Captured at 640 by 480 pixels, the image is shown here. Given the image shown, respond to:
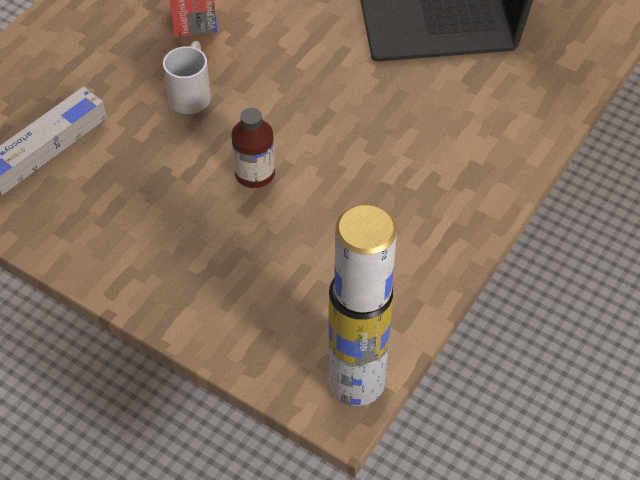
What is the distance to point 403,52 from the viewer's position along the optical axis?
1.89 metres

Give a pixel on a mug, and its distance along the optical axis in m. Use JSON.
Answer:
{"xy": [187, 79], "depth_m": 1.767}

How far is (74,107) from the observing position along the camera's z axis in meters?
1.78

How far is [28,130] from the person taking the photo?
1.76 m

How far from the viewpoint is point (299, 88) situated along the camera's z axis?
186.0 centimetres

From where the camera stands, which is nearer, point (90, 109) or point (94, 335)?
point (90, 109)

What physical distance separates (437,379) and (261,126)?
77.4 cm

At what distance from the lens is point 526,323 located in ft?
7.61

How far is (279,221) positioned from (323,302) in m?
0.15

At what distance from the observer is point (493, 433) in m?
2.18

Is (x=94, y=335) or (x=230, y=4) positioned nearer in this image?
(x=230, y=4)

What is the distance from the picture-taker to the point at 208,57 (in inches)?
74.76

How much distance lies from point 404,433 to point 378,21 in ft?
2.46

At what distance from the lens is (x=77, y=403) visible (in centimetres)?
221.5

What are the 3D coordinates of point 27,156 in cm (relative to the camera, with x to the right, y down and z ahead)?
(-42.3, -12.1, 172.8)

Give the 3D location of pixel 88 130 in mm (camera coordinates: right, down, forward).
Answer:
(-350, -165, 1804)

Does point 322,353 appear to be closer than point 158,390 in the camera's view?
Yes

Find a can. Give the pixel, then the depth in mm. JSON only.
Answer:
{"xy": [364, 257], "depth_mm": 1264}

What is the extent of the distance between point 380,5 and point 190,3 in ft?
1.02
